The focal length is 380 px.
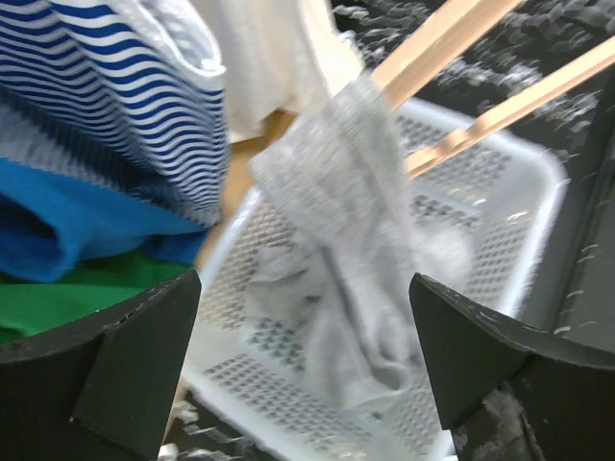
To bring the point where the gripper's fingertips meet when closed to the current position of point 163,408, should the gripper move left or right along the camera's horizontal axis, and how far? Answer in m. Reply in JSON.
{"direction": "left", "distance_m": 0.043}

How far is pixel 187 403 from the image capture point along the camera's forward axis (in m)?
0.43

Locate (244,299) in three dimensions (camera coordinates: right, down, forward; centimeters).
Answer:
(-7.2, 7.3, 42.2)

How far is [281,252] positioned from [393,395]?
178mm

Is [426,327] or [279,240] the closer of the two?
[426,327]

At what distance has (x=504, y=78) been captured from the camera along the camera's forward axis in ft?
1.62

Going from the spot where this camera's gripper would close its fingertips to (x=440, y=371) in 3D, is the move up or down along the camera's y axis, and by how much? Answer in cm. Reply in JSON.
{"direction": "down", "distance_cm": 2.3}

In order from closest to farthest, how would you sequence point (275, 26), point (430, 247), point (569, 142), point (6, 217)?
point (6, 217), point (275, 26), point (430, 247), point (569, 142)

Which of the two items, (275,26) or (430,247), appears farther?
(430,247)

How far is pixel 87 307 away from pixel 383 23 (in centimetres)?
54.7

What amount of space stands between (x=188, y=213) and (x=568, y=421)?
1.238 feet

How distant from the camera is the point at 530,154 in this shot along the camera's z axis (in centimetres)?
34.8

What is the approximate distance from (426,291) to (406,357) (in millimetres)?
244

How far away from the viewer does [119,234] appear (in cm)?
27.8

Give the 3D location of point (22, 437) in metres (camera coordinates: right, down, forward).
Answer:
(-0.047, 0.034, 0.061)

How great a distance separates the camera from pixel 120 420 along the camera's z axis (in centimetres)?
8.8

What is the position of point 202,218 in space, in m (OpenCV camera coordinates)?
(-0.120, -0.018, 0.423)

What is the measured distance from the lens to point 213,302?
382 millimetres

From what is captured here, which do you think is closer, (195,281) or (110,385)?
(110,385)

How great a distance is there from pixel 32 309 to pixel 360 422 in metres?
0.31

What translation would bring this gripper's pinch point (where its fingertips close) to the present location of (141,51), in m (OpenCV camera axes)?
(-0.084, -0.113, 0.041)

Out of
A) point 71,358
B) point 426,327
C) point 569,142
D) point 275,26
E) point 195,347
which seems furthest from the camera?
point 569,142

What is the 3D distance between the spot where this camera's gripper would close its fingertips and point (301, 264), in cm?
21.6

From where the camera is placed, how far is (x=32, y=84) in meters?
0.28

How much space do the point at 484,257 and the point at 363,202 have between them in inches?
12.26

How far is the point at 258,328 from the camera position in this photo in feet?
1.41

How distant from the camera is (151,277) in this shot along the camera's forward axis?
40.6 centimetres
